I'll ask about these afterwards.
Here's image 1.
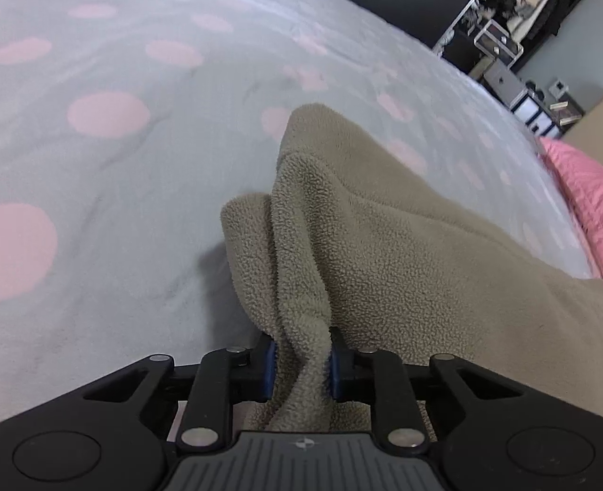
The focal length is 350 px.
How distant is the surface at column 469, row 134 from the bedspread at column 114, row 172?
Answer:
Approx. 0.727 meters
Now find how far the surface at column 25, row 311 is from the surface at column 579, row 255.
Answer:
Approx. 1.062 meters
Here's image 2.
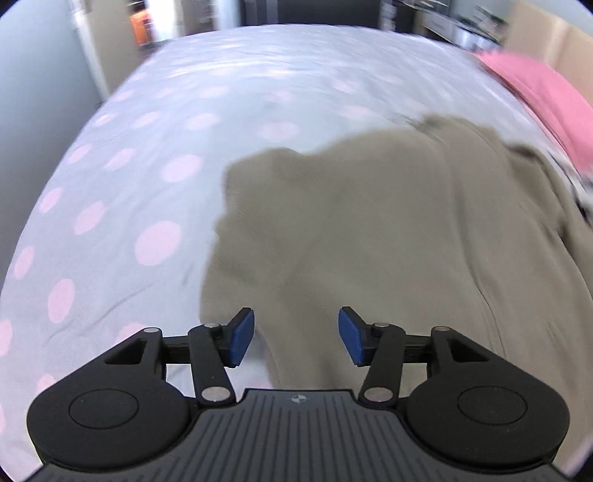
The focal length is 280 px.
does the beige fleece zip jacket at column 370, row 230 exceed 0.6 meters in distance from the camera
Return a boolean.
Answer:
False
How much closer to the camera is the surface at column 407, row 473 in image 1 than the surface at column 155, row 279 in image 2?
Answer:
0.262 meters
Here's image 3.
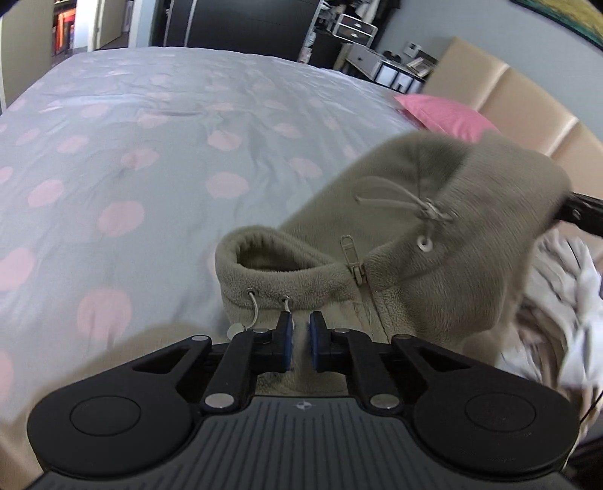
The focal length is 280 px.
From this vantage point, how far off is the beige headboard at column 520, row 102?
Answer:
Approx. 0.875 meters
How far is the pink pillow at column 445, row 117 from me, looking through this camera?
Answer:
Approx. 0.909 meters
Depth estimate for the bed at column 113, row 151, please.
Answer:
Approx. 0.414 meters
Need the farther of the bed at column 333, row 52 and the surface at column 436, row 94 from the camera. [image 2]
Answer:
The bed at column 333, row 52
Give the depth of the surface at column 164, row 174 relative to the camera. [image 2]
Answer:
Approx. 0.417 meters
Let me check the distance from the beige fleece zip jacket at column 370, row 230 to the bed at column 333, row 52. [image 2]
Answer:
Approx. 0.811 meters
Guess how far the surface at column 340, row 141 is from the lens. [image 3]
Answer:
Approx. 0.690 meters
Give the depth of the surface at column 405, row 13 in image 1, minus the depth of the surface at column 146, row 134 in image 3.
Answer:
1.300 meters
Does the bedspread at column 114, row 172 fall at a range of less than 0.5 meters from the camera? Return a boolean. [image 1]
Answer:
True
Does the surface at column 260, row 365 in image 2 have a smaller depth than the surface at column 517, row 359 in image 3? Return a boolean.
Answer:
True
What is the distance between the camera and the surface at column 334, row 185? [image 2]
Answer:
Approx. 0.262 meters
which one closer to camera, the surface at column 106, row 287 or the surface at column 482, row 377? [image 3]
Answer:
The surface at column 482, row 377
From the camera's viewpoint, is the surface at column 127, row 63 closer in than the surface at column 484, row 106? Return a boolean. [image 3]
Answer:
True
